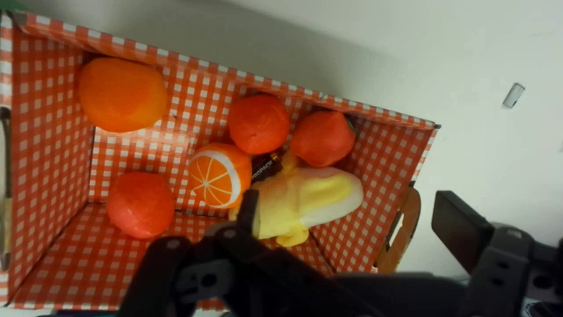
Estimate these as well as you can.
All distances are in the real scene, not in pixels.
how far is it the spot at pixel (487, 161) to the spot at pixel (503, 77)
Roughly 10.4 cm.
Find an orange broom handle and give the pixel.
Orange broom handle not found.
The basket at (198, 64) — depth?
Roughly 17.5 cm.
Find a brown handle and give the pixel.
(402, 228)
